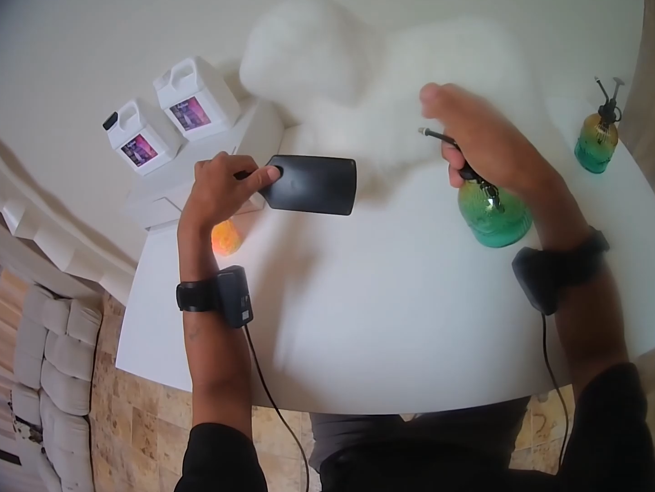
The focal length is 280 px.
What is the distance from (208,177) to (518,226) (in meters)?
0.347

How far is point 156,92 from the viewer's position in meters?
0.425

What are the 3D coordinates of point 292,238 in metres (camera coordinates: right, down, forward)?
(-0.057, -0.013, 0.457)

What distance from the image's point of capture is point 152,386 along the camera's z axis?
4.179ft

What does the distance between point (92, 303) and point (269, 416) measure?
203.0 cm

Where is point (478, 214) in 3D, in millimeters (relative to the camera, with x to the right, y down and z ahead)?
(153, -32, 252)

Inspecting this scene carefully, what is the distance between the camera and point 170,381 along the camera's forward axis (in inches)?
18.04

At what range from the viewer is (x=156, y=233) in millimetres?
619

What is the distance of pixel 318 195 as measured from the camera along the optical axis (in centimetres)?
34.9

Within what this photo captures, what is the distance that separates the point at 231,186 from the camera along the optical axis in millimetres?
311

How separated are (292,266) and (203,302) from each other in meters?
0.163

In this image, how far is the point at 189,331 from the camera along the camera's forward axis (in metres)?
0.297

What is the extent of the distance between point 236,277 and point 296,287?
5.00 inches

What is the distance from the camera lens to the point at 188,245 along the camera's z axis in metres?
0.296

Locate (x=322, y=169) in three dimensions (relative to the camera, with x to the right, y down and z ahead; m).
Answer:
(-0.007, -0.095, 0.340)

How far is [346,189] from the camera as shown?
0.344 meters

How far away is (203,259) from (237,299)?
0.201 feet
